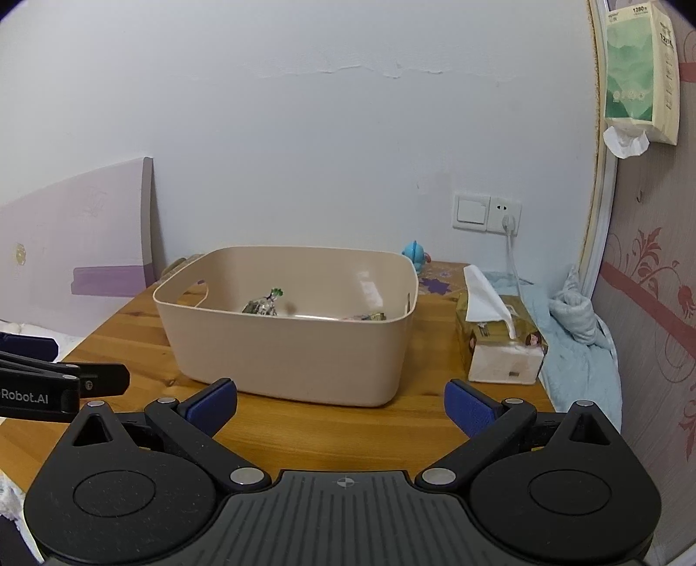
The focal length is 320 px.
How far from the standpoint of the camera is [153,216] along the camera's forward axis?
0.791 metres

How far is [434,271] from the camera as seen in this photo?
0.716 metres

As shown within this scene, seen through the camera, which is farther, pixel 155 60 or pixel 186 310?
pixel 155 60

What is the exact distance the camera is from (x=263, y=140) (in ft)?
2.239

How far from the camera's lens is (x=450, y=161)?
66.4 cm

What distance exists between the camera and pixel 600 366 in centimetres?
48.8

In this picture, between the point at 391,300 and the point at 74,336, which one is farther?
the point at 74,336

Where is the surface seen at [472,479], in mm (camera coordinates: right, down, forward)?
(27, 36, 59)

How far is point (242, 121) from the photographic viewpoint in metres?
0.663

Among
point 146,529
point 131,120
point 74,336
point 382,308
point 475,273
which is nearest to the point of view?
point 146,529

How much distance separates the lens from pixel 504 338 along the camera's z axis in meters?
0.353

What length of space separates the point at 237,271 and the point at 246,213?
0.338 metres

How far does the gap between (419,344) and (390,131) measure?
0.487 meters

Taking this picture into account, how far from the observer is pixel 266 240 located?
80.0cm

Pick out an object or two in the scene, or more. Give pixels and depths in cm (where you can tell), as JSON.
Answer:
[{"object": "silvery green-tied packet", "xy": [261, 306]}, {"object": "tissue box", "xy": [500, 344], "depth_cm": 35.2}, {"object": "socket", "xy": [487, 213], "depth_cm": 70.5}, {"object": "small blue toy", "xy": [416, 256]}, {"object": "tissue pack", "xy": [640, 74]}, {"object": "beige plastic bin", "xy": [296, 348], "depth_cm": 30.1}]

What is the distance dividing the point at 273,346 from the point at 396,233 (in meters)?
0.539

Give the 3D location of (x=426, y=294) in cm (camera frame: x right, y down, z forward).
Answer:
(15.5, -2.6, 60.4)

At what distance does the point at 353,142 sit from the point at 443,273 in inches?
14.16
